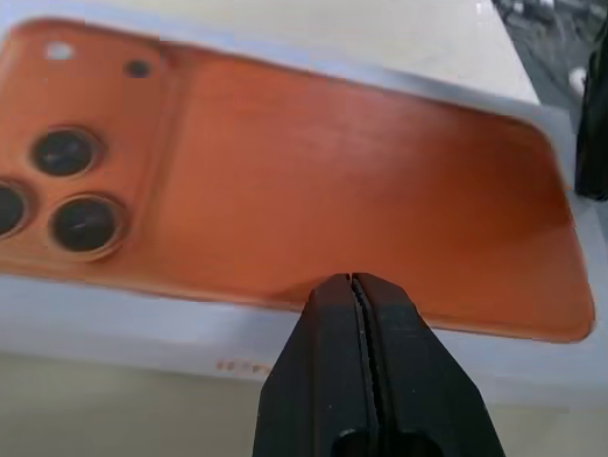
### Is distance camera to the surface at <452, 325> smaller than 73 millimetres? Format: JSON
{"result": false}

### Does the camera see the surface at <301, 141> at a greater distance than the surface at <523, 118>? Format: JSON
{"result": false}

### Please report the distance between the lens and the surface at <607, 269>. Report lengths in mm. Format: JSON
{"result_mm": 116}

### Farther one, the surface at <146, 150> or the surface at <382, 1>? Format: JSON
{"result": "surface at <382, 1>"}

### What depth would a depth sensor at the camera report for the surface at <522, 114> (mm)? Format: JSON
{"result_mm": 139}

